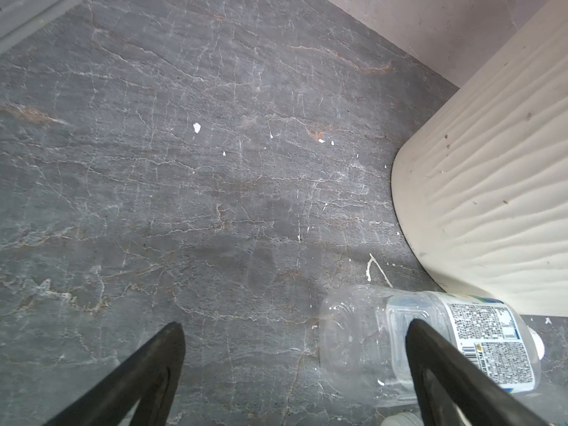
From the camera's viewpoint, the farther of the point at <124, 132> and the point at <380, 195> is the point at <380, 195>.
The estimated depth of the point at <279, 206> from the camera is 22.1 centimeters.
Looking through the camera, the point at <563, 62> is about 12.5 centimeters away.
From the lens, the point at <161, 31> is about 24.9 centimeters away.
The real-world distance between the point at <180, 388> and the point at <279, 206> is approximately 14.0 centimeters.
